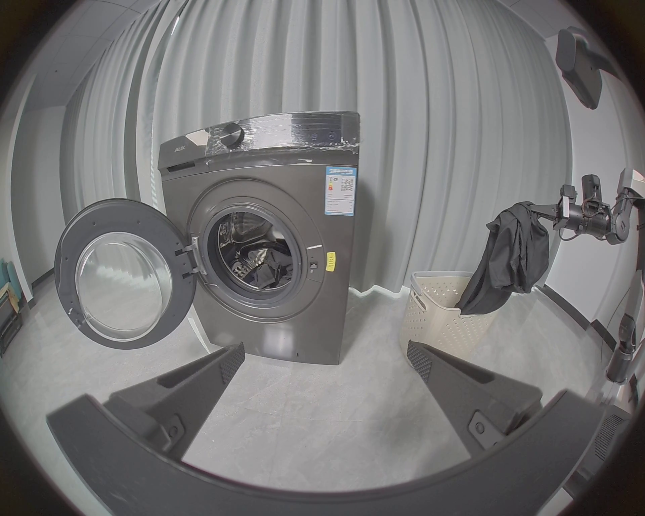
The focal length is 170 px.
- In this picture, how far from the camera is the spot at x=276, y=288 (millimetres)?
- 597 millimetres
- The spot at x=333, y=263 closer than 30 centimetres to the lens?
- no
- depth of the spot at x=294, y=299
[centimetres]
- 51.8 centimetres
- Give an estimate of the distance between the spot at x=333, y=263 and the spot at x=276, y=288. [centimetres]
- 25.5 centimetres
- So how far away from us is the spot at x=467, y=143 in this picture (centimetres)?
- 72.6 centimetres
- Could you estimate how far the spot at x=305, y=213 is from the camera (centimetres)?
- 41.3 centimetres
